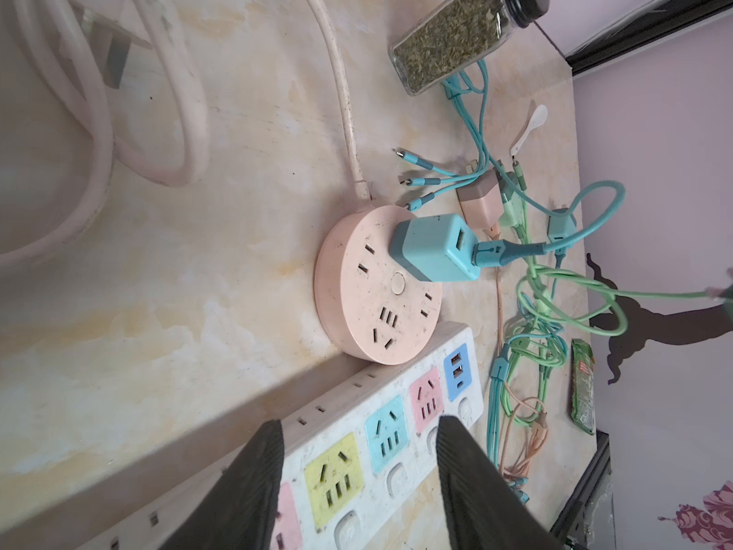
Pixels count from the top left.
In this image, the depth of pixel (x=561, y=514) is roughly 48.3cm.
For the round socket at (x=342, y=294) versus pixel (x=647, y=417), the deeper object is pixel (x=647, y=417).
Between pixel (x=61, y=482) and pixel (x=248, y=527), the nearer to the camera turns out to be pixel (x=248, y=527).
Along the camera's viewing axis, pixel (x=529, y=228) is 43.8cm out.
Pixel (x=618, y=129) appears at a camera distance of 61.5cm.
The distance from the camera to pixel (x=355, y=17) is 22.6cm.
